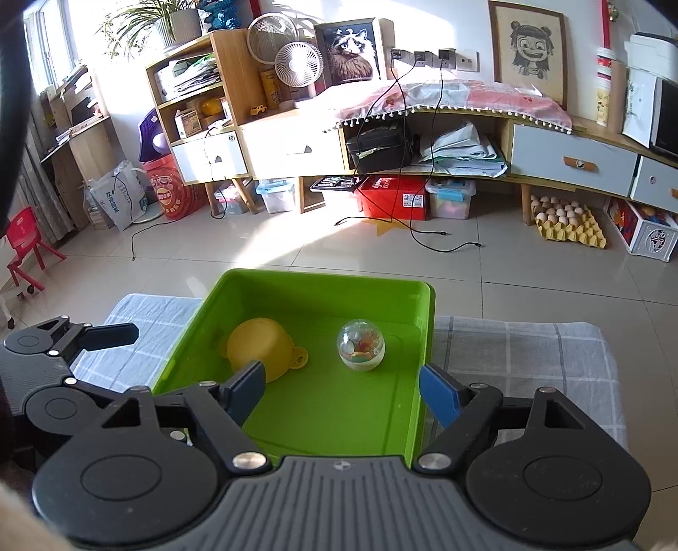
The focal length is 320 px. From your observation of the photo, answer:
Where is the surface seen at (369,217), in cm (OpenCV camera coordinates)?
(10.3, -28.7, 114.3)

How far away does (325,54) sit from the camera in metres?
0.950

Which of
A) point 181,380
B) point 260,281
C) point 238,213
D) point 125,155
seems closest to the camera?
point 181,380

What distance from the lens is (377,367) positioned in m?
0.330

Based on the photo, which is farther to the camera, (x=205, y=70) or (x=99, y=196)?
(x=99, y=196)

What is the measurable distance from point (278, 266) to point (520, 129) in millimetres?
894

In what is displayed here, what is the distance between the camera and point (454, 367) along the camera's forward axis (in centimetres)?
31.7

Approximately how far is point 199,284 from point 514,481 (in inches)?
45.55

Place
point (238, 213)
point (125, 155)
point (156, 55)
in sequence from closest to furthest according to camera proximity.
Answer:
1. point (156, 55)
2. point (238, 213)
3. point (125, 155)

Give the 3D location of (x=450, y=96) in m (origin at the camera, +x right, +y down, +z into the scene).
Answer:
(0.331, -0.602, 0.784)

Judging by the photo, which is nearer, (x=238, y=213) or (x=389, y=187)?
(x=389, y=187)

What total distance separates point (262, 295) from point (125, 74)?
5.979ft

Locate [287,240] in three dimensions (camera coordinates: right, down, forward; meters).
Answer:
(-0.200, -0.202, 1.146)

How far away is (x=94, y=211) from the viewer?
5.213 ft

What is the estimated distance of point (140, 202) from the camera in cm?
158.1

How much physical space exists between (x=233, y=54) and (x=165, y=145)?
1.761ft

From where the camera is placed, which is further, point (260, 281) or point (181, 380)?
point (260, 281)

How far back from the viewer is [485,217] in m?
1.051

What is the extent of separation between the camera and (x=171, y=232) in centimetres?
138.6

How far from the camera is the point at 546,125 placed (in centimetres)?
68.8

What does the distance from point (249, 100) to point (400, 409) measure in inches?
47.45

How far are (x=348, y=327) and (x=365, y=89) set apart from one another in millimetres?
947

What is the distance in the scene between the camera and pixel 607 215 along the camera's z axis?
97.4 cm
